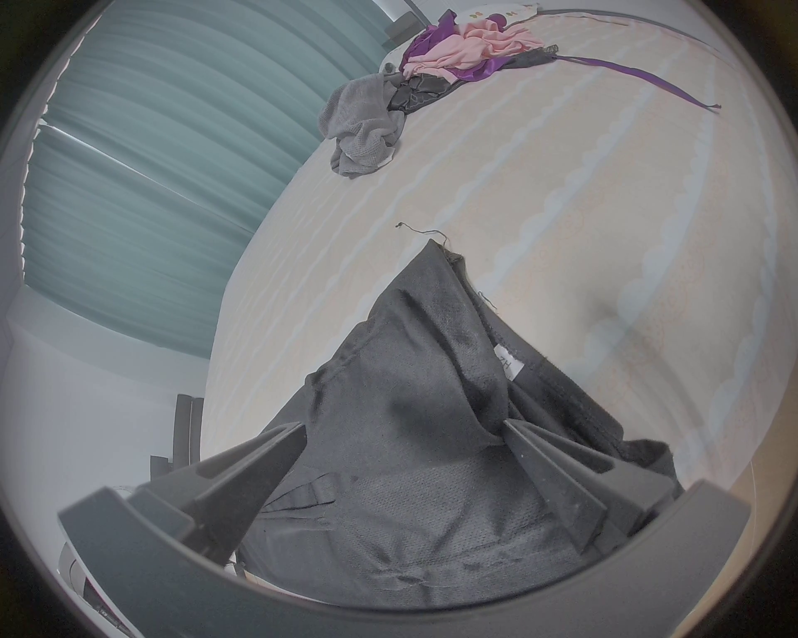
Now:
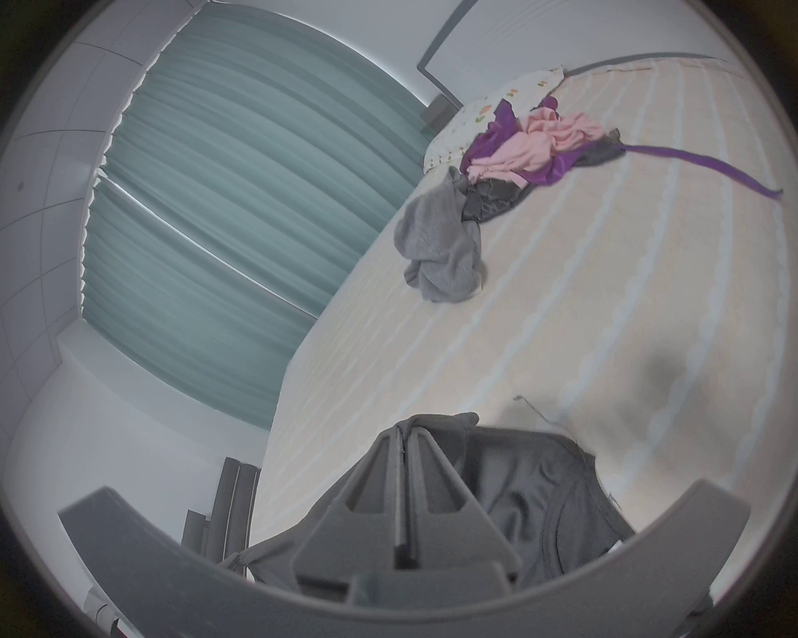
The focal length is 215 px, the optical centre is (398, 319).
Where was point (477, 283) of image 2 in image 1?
[388, 154]
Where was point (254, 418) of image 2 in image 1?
[200, 350]
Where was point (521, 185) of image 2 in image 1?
[451, 80]
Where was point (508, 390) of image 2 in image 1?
[394, 221]
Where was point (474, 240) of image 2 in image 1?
[397, 125]
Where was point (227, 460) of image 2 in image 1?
[179, 397]
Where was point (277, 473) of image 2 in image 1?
[216, 381]
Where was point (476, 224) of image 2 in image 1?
[403, 114]
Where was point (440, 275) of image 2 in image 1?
[352, 144]
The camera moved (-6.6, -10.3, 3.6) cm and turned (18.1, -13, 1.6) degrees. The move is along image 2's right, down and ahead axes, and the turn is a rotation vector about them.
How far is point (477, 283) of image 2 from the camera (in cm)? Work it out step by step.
Same point in image 1: (388, 154)
Lens distortion: too large to triangulate
Depth ≈ 30.8 cm
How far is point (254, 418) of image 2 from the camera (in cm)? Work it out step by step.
Same point in image 1: (200, 350)
Lens distortion: too large to triangulate
Depth ≈ 194.2 cm
